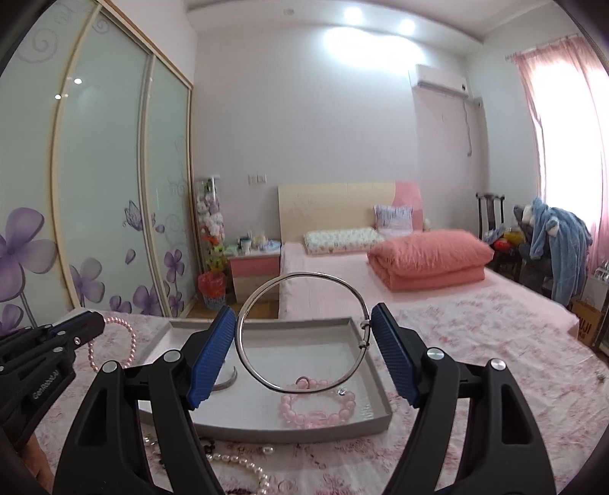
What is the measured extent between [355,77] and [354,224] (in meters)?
1.646

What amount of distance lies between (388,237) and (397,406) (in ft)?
6.246

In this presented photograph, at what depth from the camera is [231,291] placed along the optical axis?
2.169 metres

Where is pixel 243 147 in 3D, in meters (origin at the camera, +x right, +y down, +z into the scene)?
(-0.604, -0.991, 2.138)

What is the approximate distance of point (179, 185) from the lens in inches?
74.80

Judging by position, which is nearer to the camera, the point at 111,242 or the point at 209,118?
the point at 111,242

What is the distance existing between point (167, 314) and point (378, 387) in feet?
5.776

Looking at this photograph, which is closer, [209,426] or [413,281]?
[209,426]

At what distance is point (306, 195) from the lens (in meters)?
2.215

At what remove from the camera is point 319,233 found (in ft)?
7.089

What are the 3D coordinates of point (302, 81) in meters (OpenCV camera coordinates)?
(-0.017, -1.730, 2.009)

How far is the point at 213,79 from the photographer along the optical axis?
1922 mm

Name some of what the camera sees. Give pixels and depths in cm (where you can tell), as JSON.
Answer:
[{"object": "bed", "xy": [406, 311], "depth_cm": 43.2}, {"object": "tray", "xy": [377, 396], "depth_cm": 22.2}, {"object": "strand", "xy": [114, 339]}, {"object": "white pearl necklace", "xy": [258, 470]}, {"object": "silver bangle", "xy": [301, 335]}, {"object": "pink bead bracelet", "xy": [320, 406]}]

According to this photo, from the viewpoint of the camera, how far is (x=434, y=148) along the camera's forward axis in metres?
2.247

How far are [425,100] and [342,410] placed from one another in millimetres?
3025

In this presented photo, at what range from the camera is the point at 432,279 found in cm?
113.3

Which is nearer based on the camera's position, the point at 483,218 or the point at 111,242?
the point at 111,242

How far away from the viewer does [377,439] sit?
0.573 ft
